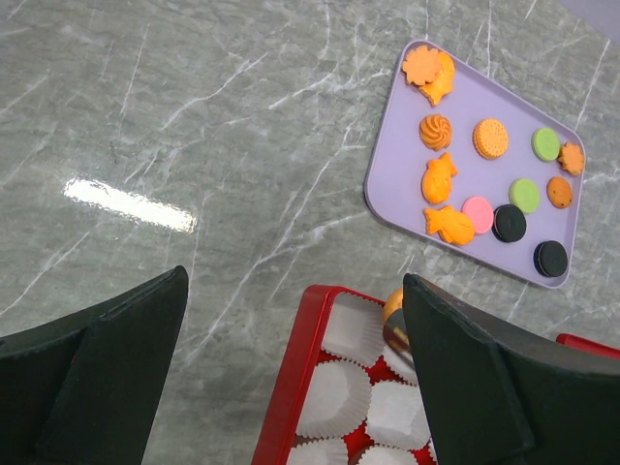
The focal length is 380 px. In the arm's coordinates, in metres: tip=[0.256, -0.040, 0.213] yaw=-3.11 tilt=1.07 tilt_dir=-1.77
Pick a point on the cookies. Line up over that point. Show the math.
Cookies: pixel (438, 182)
Where the gripper would land: (215, 284)
Gap right in the picture ≈ 0.230 m
Gap up in the picture ≈ 0.115 m
Picture right, in the arm's axes = (cos(yaw), sin(yaw)) = (cos(-3.11), sin(-3.11)) = (-1.000, -0.032)
Picture up, in the arm's axes = (-sin(yaw), cos(yaw)) = (0.032, -1.000)
Move = gap right × picture right + gap up × picture up = 0.230 × (-1.000, -0.032) + 0.115 × (0.032, -1.000) = (-0.226, -0.122) m
New position = tip + move = (0.256, -0.040) + (-0.226, -0.122) = (0.030, -0.162) m
Distance to move = √((-0.226)² + (-0.122)²) = 0.257 m
Already lined up (within 0.02 m)? 0.257 ≥ 0.02, so no
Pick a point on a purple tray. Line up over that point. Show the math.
Purple tray: pixel (475, 97)
Where the gripper would land: (215, 284)
Gap right in the picture ≈ 0.300 m
Gap up in the picture ≈ 0.234 m
Picture right, in the arm's axes = (cos(yaw), sin(yaw)) = (cos(-3.11), sin(-3.11)) = (-1.000, -0.032)
Picture up, in the arm's axes = (-sin(yaw), cos(yaw)) = (0.032, -1.000)
Move = gap right × picture right + gap up × picture up = 0.300 × (-1.000, -0.032) + 0.234 × (0.032, -1.000) = (-0.293, -0.244) m
New position = tip + move = (0.256, -0.040) + (-0.293, -0.244) = (-0.037, -0.284) m
Distance to move = √((-0.293)² + (-0.244)²) = 0.381 m
Already lined up (within 0.02 m)? 0.381 ≥ 0.02, so no
